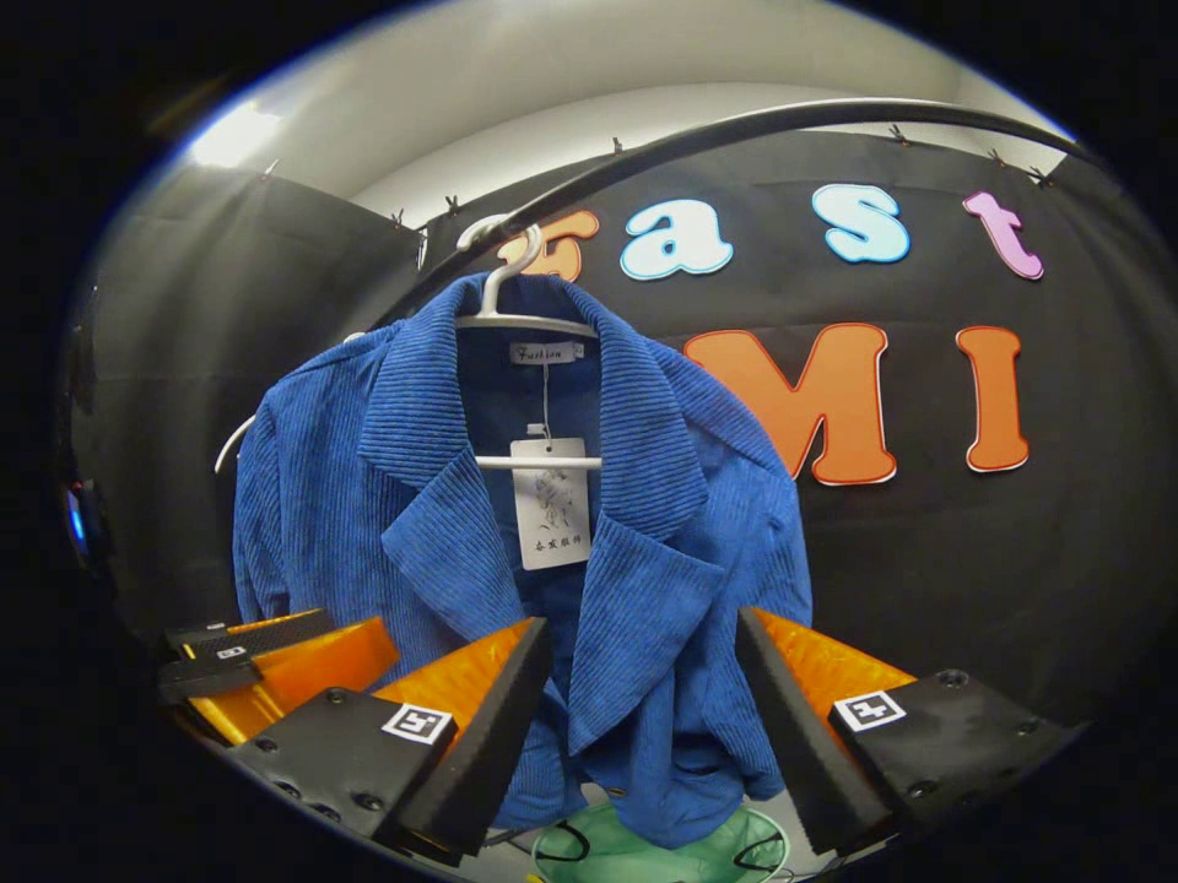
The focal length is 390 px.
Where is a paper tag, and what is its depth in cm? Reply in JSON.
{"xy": [527, 353], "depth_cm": 25.8}
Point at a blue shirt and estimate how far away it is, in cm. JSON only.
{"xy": [374, 519], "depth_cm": 21.2}
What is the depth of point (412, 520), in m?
0.198
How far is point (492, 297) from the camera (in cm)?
23.7
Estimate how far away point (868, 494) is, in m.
0.586
